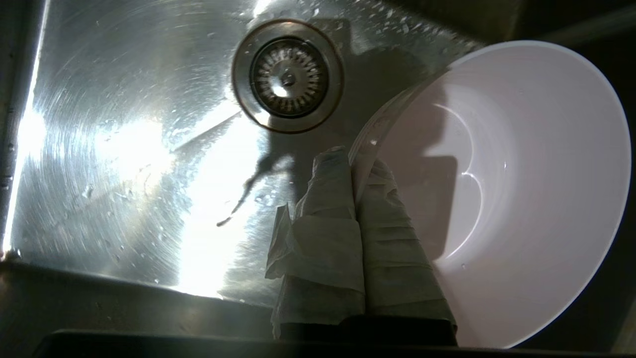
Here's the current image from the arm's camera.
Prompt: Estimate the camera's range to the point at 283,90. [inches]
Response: 13.7 in.

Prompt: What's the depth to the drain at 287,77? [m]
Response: 0.346 m.

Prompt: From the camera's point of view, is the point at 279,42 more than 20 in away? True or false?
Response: False.

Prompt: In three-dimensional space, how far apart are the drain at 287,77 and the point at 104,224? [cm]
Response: 25.7 cm.

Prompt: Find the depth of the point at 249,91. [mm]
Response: 346 mm.

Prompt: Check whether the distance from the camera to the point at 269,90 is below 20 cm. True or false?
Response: False.

